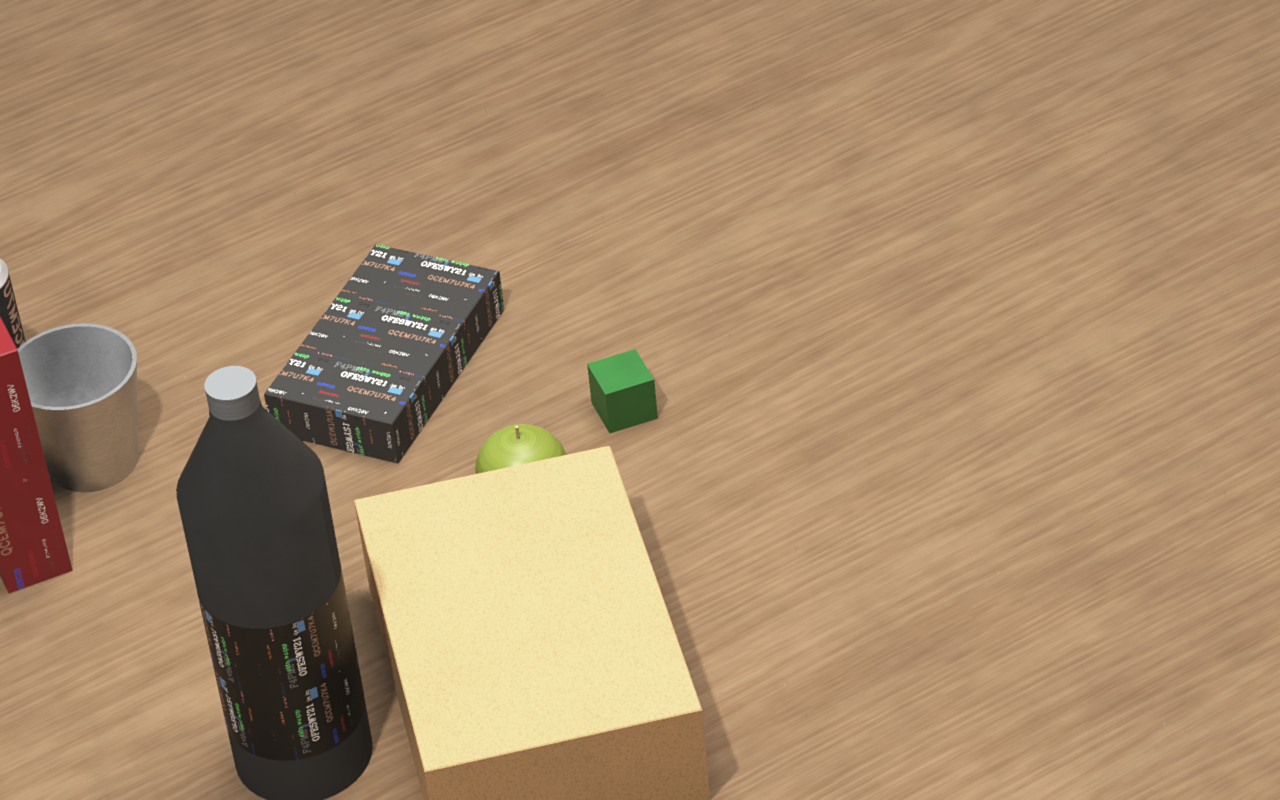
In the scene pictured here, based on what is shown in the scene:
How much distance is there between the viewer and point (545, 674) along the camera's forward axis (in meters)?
2.16

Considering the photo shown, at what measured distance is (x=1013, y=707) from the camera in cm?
222.5

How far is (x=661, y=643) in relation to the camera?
217.6 centimetres

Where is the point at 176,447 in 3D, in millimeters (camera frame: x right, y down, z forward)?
(-324, 33, 2472)

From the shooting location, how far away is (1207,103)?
2.68 metres

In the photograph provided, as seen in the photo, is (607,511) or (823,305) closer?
(607,511)

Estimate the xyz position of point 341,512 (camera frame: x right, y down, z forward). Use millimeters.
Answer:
(-203, 77, 2409)

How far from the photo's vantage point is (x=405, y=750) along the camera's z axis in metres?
2.24

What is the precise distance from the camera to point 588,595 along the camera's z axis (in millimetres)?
2213

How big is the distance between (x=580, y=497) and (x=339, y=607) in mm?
213

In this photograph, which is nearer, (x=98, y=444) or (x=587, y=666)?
(x=587, y=666)

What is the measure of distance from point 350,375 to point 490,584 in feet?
0.94

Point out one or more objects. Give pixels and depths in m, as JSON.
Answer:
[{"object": "box", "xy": [386, 352], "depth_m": 2.474}, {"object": "bottle", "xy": [273, 599], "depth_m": 2.092}]

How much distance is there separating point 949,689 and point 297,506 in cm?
45.1

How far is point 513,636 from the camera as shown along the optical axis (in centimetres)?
219.0

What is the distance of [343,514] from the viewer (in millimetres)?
2407

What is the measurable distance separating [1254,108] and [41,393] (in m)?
0.93

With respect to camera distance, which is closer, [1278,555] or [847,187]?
[1278,555]
